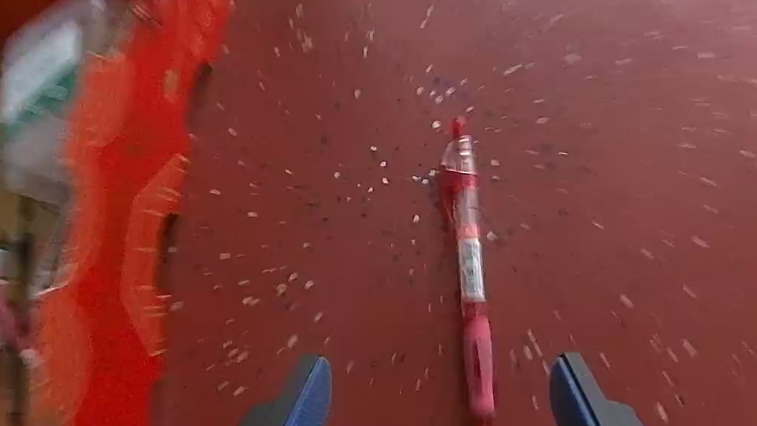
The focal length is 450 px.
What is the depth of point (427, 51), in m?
0.179
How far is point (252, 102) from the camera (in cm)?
17.4
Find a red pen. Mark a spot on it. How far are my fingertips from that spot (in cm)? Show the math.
Where the fingertips would meet: at (440, 365), depth ≈ 13.1 cm
Red pen: at (456, 175), depth ≈ 17.3 cm
Forward = object depth - fingertip depth = 17.3 - 13.1 = 4.2 cm
Right of the fingertips ≈ 0.6 cm
Down from the fingertips ≈ -6.2 cm
Distance = √(forward² + right² + down²) = √(4.2² + 0.6² + (-6.2)²) = 7.5 cm
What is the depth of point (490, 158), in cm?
17.5
